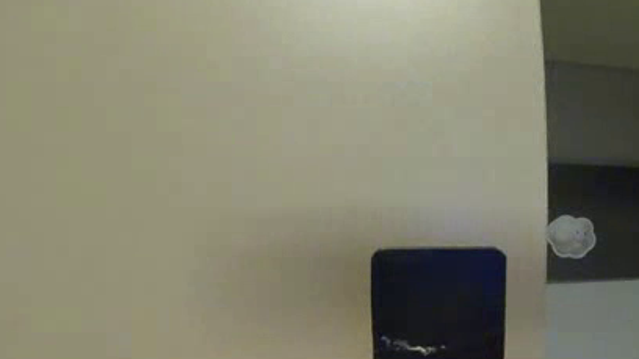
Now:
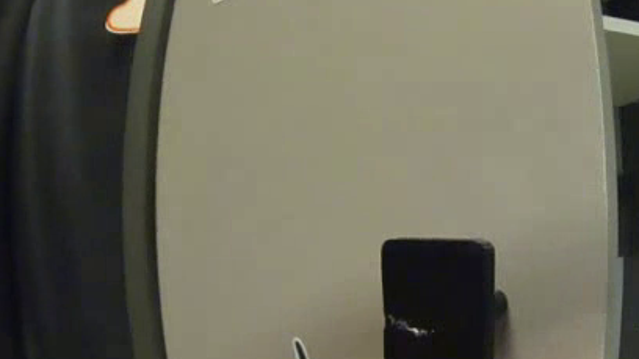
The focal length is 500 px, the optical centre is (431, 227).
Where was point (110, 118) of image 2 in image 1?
hidden
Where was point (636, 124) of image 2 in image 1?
out of view
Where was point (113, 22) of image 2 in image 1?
out of view
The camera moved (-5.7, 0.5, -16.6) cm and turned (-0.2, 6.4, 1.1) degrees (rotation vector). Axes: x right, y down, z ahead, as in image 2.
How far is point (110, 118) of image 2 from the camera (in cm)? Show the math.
Match in image 1: hidden, so can't triangulate
Estimated depth ≈ 63.6 cm
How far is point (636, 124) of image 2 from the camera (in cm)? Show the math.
Match in image 1: out of view, so can't triangulate
Estimated depth ≈ 60.8 cm
